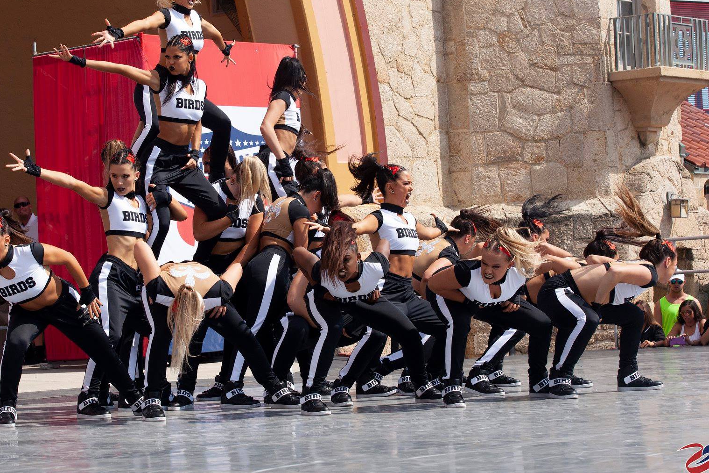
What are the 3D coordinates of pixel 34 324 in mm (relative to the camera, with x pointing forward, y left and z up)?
(13206, 1905, -522)

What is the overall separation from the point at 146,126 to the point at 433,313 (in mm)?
3198

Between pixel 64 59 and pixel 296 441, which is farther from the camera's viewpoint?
pixel 64 59

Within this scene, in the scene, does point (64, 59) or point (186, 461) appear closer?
point (186, 461)

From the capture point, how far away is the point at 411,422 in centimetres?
1167

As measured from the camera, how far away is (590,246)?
16305 mm

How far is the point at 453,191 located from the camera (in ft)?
87.7

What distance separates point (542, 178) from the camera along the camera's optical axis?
26246 millimetres

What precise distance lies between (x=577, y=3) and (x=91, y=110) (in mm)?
6705

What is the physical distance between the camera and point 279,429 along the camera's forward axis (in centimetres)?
1141

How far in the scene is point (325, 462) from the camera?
8.82m

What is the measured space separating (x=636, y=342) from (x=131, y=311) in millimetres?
3404

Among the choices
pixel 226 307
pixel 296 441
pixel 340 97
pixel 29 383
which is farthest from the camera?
pixel 340 97

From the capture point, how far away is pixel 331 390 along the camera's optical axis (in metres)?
15.4

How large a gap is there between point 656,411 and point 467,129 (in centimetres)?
1510

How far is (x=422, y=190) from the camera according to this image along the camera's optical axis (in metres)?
25.9

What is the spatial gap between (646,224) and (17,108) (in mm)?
18665

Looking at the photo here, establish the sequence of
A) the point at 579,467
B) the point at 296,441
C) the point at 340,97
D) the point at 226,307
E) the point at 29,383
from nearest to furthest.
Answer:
the point at 579,467 → the point at 296,441 → the point at 226,307 → the point at 29,383 → the point at 340,97

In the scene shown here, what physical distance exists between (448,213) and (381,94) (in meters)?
1.78

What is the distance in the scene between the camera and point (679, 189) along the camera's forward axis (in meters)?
27.9

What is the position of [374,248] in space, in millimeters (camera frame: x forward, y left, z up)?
(14863, -134, -83)

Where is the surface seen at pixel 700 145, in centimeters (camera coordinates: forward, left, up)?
(3939, -613, 162)

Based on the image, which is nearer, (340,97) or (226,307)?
(226,307)
